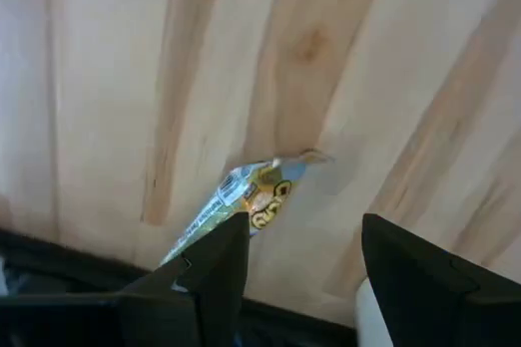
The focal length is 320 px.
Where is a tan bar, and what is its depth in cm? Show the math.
Location: (245, 201)
Opposite edges: (216, 188), (263, 227)
Span in the image = √((263 - 216)² + (227 - 188)²) = 61 px
Actual span ≈ 3.5 cm
Distance = focal length · actual span / span in the image = 320 · 3.5 / 61 = 18.4 cm
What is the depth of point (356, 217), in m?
0.194
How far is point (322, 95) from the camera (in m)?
0.159
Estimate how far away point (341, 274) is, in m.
0.220
